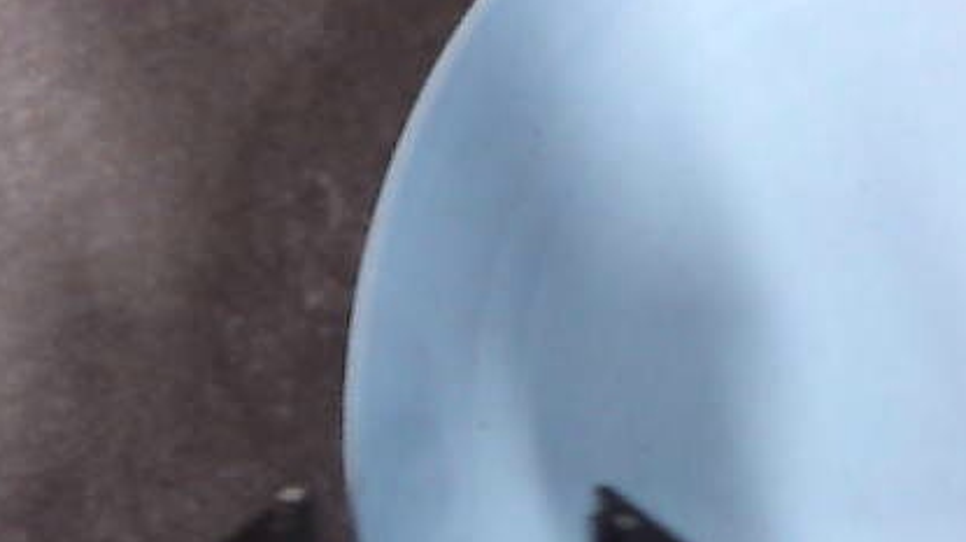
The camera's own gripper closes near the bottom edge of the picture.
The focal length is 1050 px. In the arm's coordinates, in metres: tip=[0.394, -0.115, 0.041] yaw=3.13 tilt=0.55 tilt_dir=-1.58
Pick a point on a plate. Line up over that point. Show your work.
Plate: pixel (778, 217)
Spot straight below the gripper: (453, 524)
Error right in the image ≈ 0.050 m
Error up in the image ≈ 0.046 m
Image right, in the arm's axes = (cos(yaw), sin(yaw)) = (cos(3.13), sin(3.13)) = (-1.000, 0.012)
Image up, in the arm's axes = (-sin(yaw), cos(yaw)) = (-0.012, -1.000)
Move = error right × image right + error up × image up = 0.050 × (-1.000, 0.012) + 0.046 × (-0.012, -1.000) = (-0.051, -0.045) m
Goal = tip + move = (0.394, -0.115) + (-0.051, -0.045) = (0.343, -0.160) m
Length of the move = √((-0.051)² + (-0.045)²) = 0.068 m
Lined up to begin with (within 0.02 m)? 0.068 ≥ 0.02, so no
